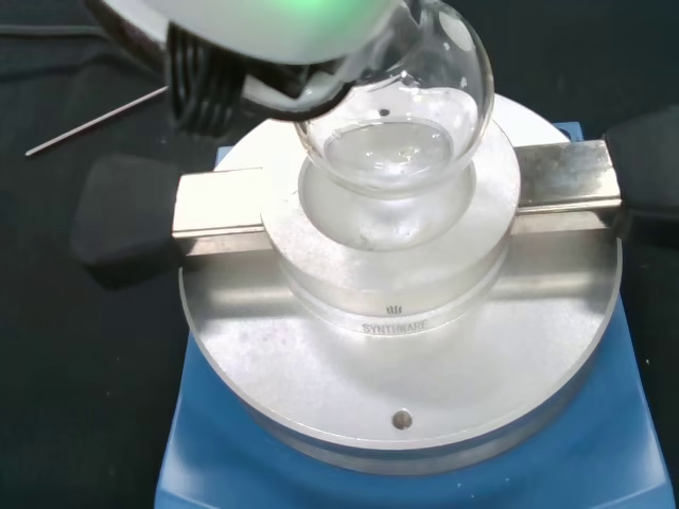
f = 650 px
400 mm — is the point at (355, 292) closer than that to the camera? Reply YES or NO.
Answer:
YES
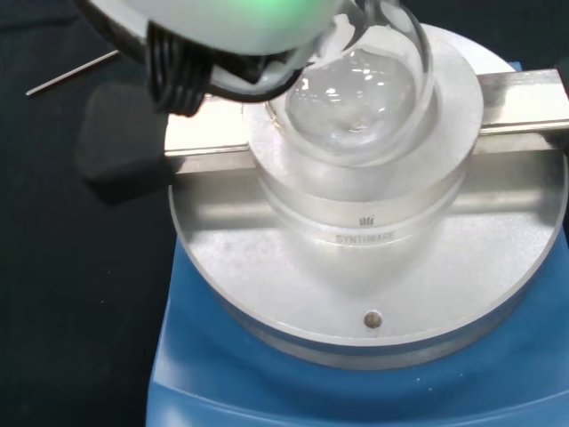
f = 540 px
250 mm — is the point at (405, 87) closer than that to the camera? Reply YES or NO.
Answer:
YES
